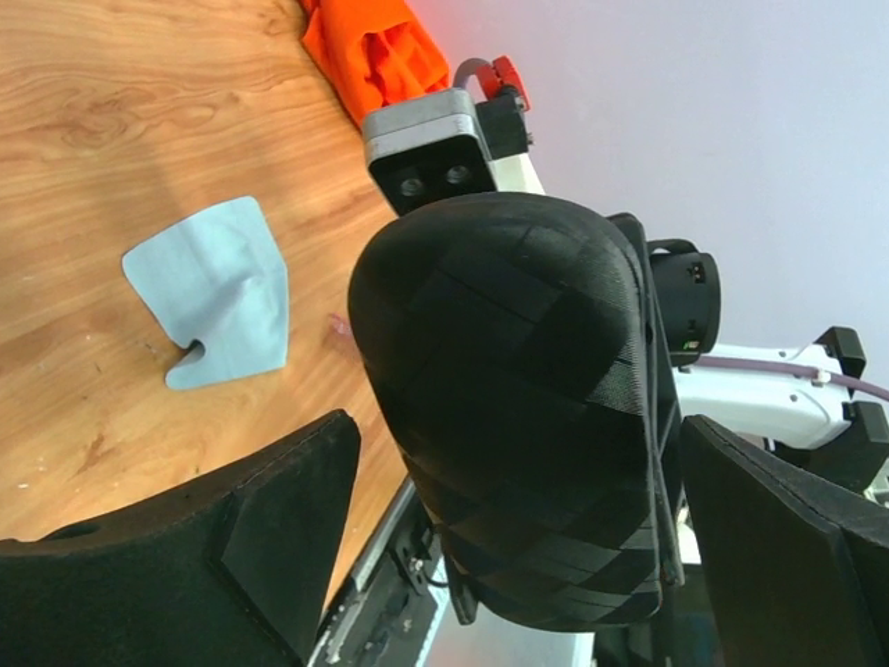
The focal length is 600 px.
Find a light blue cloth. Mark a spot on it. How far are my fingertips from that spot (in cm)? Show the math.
Where the fingertips would meet: pixel (517, 414), depth ≈ 14.9 cm
Light blue cloth: pixel (204, 271), depth ≈ 41.0 cm
Ahead = object depth - fingertip depth = 41.0 - 14.9 = 26.1 cm
Right of the fingertips ≈ -21.7 cm
Down from the fingertips ≈ -6.5 cm
Straight-line distance = √(ahead² + right² + down²) = √(26.1² + (-21.7)² + (-6.5)²) = 34.6 cm
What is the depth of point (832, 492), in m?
0.091
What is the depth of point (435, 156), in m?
0.217
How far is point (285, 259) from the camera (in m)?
0.493
